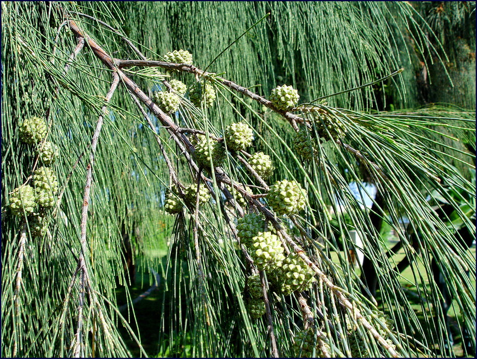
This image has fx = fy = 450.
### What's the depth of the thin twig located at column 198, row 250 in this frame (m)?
around 0.214m

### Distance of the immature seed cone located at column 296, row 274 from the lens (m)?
around 0.174m

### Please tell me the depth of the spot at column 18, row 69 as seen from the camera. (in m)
around 0.233m

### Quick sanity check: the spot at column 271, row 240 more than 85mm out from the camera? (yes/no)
yes

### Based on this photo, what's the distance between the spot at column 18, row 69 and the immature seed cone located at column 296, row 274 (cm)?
around 17.4cm

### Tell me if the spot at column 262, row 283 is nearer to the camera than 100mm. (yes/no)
no

